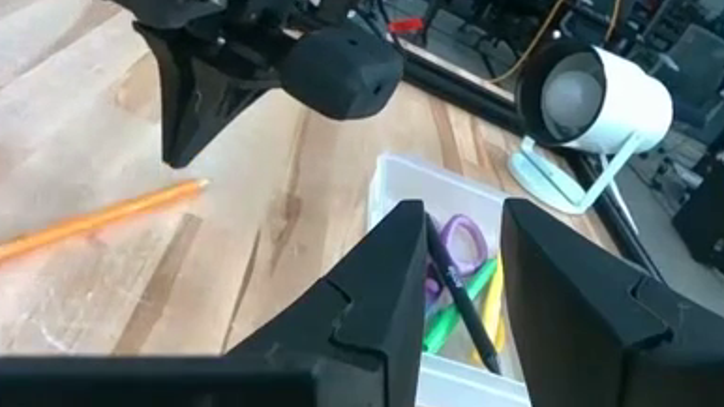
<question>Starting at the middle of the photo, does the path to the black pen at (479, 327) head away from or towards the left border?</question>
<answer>away from</answer>
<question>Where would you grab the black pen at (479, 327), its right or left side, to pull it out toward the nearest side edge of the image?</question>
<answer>right</answer>
